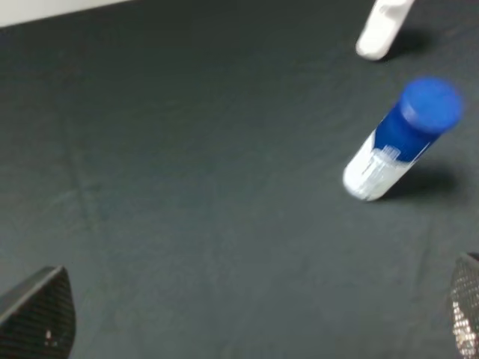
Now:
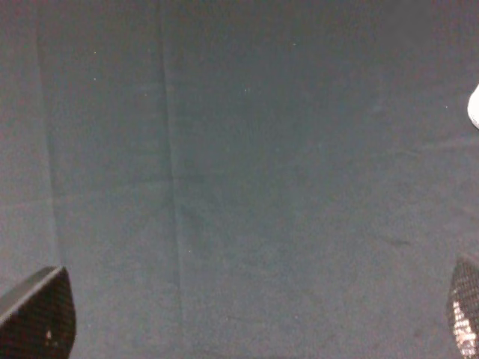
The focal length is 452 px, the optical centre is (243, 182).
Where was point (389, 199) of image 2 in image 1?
[278, 282]
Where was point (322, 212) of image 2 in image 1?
[227, 305]
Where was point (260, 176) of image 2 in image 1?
[171, 280]
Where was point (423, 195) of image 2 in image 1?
[303, 274]
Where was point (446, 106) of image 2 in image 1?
[315, 185]
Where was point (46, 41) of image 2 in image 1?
out of view
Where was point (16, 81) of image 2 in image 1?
out of view
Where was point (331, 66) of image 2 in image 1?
[219, 157]
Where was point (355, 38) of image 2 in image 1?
[236, 124]
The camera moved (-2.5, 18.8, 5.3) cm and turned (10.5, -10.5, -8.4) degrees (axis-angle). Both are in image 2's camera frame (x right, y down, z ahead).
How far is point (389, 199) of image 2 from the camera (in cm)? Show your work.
Match in image 1: (278, 282)
Lens distortion: small
With the camera's turn undone = (278, 282) rotated by (-10.5, 10.5, 8.4) degrees = (345, 389)
Parallax in y = 389 - 199 = 190 px
Pixels from centre = 389 - 182 = 207 px
Depth = (focal length * move down - pixels from centre * move ahead) / parallax = (452 * 18.8 - 207 * 5.3) / 190 = (8497.6 - 1097.1) / 190 = 7400.5 / 190 = 39.0 cm
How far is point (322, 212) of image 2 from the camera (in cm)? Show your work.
Match in image 1: (227, 305)
Lens distortion: small
With the camera's turn undone = (227, 305) rotated by (-10.5, 10.5, 8.4) degrees = (286, 403)
Parallax in y = 403 - 212 = 191 px
Pixels from centre = 403 - 182 = 221 px
Depth = (focal length * move down - pixels from centre * move ahead) / parallax = (452 * 18.8 - 221 * 5.3) / 191 = (8497.6 - 1171.3) / 191 = 7326.3 / 191 = 38.4 cm
